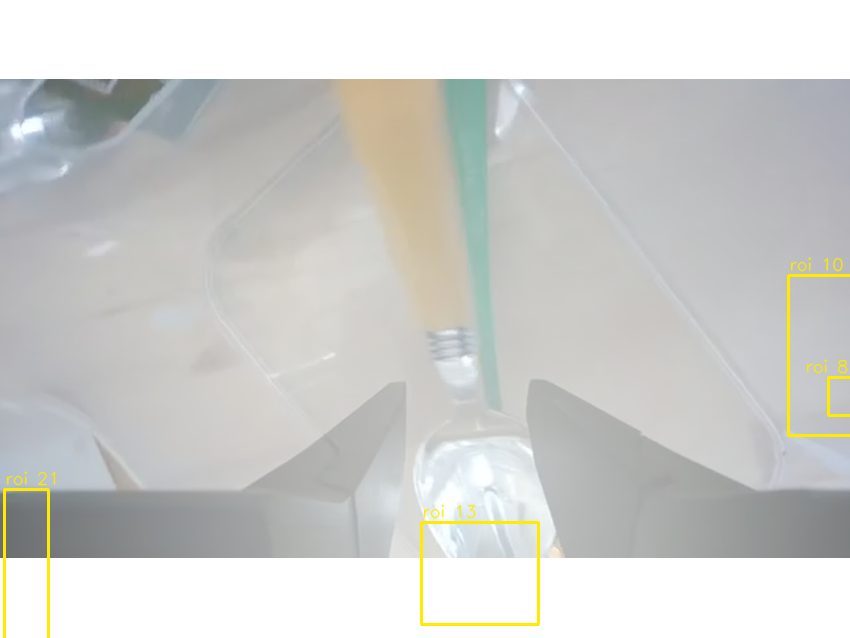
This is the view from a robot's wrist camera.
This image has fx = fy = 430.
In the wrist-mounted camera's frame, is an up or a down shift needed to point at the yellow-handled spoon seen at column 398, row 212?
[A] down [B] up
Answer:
B
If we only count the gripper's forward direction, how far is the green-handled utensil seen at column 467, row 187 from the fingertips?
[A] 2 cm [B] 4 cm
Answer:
B
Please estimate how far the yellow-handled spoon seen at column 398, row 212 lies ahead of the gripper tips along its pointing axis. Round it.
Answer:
3 cm.
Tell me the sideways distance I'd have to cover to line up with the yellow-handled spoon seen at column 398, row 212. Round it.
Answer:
Left: 2 cm.
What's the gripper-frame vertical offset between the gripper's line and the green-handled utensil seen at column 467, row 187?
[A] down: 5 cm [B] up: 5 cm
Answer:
B
